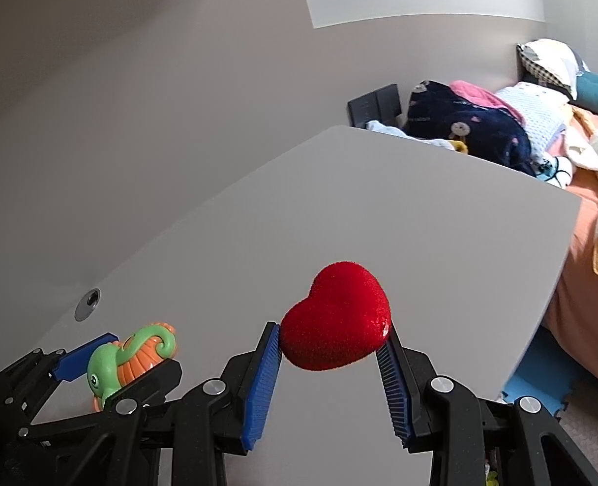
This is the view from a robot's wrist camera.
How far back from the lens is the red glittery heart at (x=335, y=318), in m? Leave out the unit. 0.109
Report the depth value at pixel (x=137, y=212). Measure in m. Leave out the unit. 0.436
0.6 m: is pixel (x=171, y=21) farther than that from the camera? No.
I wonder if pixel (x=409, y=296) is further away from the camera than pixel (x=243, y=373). Yes.
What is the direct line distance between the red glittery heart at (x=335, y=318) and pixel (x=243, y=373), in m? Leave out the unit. 0.039
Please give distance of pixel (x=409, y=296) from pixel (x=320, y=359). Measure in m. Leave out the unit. 0.177
